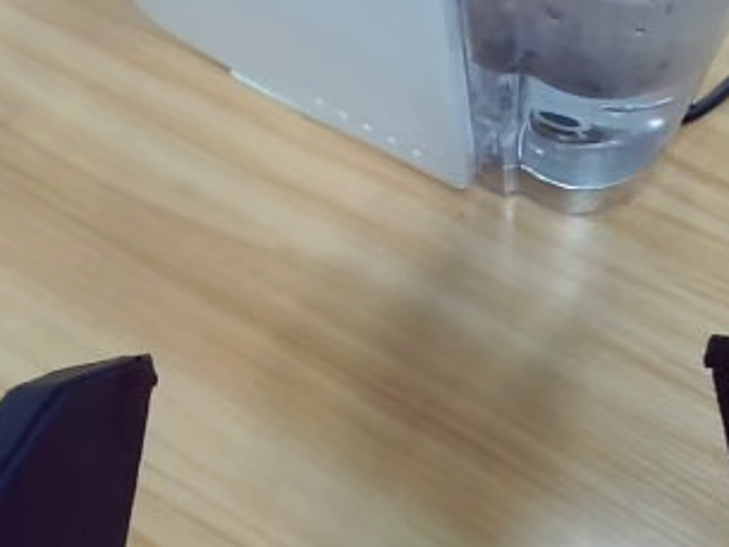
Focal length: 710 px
depth reading for point x=254, y=529 (mm) = 291
depth reading for point x=63, y=244 (mm) = 349
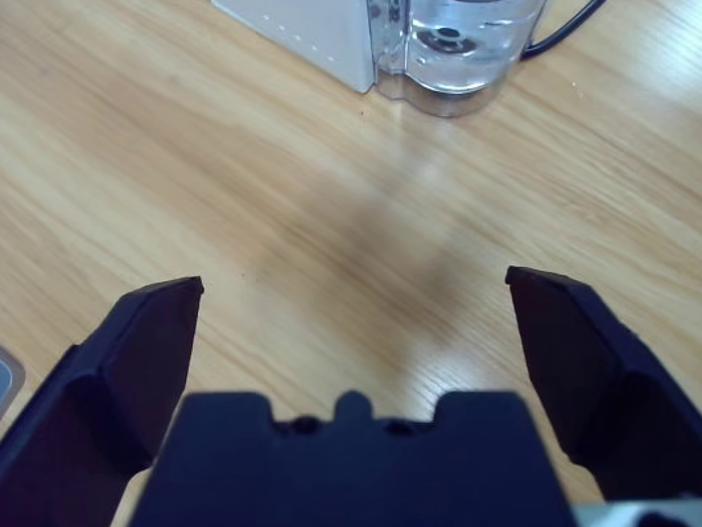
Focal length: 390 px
depth reading for point x=172, y=227 (mm) = 253
depth reading for point x=347, y=231 (mm) = 240
